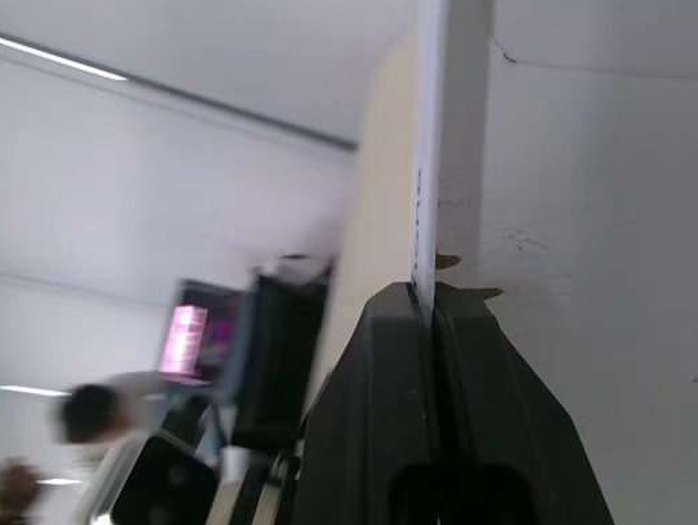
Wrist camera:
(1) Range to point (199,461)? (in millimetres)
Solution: 263 millimetres
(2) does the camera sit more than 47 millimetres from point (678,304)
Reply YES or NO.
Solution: YES
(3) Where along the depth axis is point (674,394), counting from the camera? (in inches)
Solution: 4.3 inches
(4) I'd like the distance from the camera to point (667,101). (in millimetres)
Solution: 115 millimetres
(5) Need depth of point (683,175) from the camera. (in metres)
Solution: 0.114 metres
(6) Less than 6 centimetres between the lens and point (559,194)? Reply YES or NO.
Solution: NO
